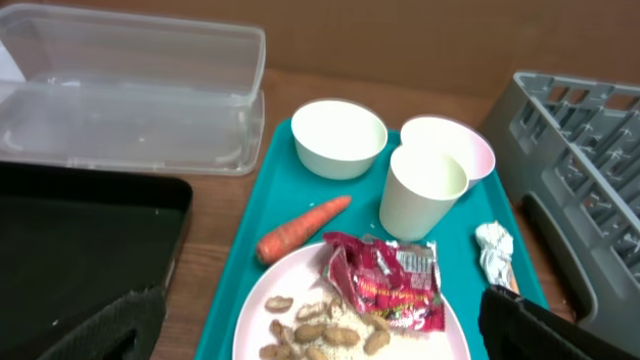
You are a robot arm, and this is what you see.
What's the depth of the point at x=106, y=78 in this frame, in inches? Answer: 19.1in
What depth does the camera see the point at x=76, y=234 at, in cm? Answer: 31.3cm
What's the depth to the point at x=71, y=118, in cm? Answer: 33.1cm
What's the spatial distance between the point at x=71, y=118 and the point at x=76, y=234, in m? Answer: 0.116m
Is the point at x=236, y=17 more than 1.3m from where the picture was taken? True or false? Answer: false
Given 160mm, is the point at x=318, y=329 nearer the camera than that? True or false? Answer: false
